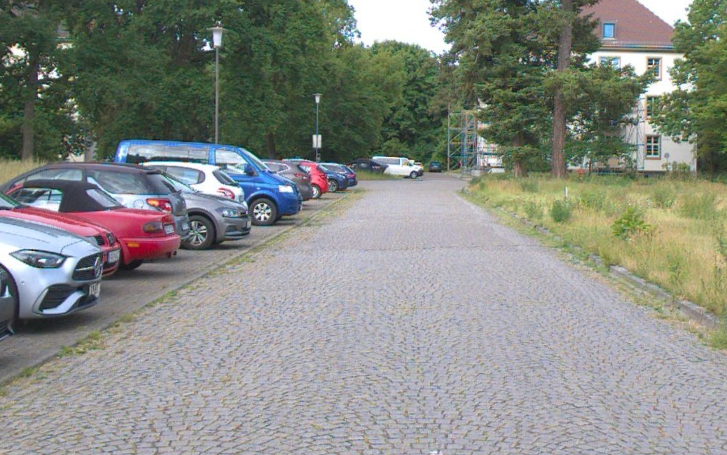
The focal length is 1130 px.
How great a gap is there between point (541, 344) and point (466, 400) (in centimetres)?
249

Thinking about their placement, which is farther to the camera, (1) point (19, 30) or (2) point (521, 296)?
(1) point (19, 30)

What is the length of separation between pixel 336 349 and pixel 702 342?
337 cm

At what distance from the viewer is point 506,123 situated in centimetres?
6838

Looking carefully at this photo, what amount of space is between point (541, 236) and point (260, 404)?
1867cm

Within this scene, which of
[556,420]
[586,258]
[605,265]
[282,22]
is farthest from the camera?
[282,22]

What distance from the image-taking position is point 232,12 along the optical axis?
73599 mm

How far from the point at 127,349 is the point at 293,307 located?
258 cm

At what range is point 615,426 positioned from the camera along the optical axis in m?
6.58

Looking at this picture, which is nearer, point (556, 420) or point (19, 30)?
point (556, 420)

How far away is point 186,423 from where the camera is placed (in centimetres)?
678

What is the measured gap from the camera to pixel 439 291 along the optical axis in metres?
13.4

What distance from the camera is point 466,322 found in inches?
429

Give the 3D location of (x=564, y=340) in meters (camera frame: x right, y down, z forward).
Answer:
(1.75, 0.94, 9.84)

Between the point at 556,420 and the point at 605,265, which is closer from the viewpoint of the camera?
the point at 556,420

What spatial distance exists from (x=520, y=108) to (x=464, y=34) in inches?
226

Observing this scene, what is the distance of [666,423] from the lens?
21.9ft

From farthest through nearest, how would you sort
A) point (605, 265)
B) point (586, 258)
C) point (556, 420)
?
point (586, 258), point (605, 265), point (556, 420)

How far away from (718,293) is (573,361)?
372 centimetres

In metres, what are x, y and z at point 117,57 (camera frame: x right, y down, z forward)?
(-14.55, -9.63, 68.16)

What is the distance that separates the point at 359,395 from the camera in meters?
7.54

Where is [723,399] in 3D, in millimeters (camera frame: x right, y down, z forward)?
(2366, 1085, 7335)

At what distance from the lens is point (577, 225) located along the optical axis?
977 inches
